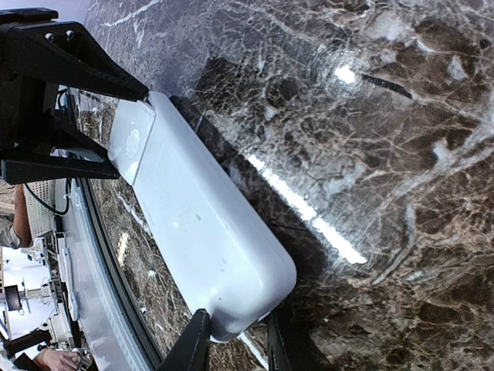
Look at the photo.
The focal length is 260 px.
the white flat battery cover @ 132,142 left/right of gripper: Left.
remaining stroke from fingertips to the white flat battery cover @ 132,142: 0.07 m.
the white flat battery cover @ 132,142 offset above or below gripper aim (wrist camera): Up 0.05 m.
